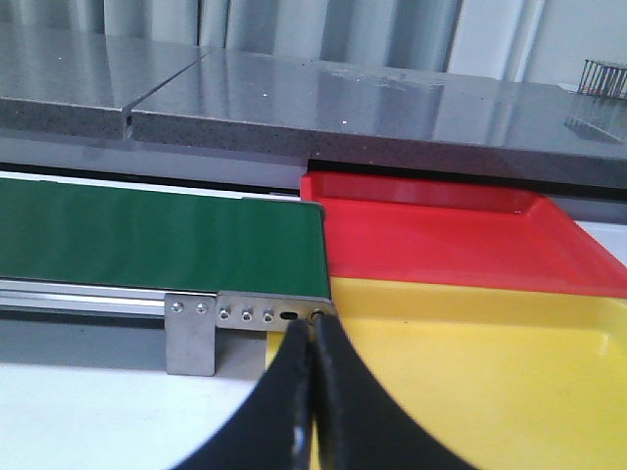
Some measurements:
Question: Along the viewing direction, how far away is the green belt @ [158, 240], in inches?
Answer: 15 in

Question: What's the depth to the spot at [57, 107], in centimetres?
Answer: 58 cm

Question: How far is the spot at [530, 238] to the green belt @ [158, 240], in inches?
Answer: 18 in

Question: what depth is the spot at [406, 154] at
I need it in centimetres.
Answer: 61 cm

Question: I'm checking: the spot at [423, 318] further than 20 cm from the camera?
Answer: yes

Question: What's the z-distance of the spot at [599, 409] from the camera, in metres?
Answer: 0.35 m

